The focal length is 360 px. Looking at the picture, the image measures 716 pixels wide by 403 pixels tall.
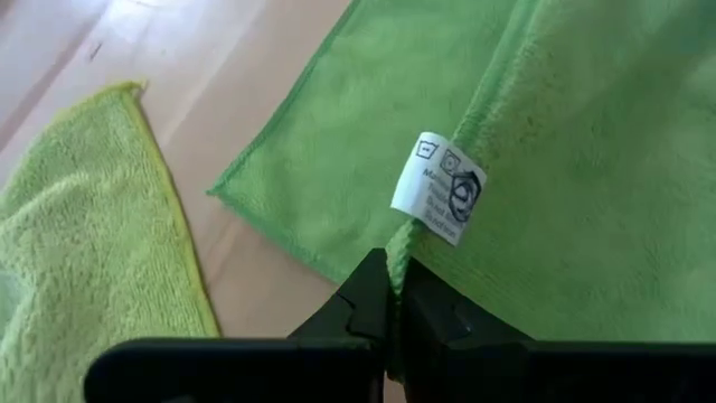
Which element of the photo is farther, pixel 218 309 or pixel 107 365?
pixel 218 309

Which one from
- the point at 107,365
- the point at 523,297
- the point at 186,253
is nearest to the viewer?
the point at 107,365

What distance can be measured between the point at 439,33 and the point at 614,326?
0.479 ft

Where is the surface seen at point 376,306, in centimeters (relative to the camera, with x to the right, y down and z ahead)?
(0.3, 1.9, 7.0)

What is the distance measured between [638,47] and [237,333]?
219mm

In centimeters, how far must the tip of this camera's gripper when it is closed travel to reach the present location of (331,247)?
5.8

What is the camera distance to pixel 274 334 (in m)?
0.163

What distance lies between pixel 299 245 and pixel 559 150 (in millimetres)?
119

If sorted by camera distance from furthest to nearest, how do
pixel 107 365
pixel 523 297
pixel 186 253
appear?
1. pixel 186 253
2. pixel 523 297
3. pixel 107 365

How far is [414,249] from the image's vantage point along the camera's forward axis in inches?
3.81

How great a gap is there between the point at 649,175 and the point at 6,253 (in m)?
0.294

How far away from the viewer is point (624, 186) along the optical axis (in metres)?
0.146

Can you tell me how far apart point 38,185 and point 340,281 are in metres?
0.167

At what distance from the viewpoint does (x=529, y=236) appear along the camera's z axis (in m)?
0.142

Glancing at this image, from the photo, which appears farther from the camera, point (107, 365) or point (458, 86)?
point (458, 86)

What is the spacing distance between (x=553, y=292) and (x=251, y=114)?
159mm

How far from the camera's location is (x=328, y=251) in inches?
6.42

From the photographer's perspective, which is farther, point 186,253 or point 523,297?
point 186,253

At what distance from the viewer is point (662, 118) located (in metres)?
0.152

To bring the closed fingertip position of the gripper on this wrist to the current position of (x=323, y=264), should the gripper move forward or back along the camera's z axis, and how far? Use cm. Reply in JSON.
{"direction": "forward", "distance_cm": 5.5}

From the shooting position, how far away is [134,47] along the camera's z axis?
201 mm

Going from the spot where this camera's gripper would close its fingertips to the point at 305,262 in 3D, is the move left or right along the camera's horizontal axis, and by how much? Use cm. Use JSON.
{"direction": "left", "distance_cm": 3.5}

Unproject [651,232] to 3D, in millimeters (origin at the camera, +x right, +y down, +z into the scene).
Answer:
(113, 10, 140)

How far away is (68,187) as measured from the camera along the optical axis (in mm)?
183

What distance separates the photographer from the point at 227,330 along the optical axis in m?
0.166

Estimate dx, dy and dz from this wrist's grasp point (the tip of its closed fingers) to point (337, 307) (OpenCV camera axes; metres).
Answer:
(-0.015, 0.001, -0.040)

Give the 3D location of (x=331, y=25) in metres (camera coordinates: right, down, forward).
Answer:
(-0.015, -0.094, 0.188)
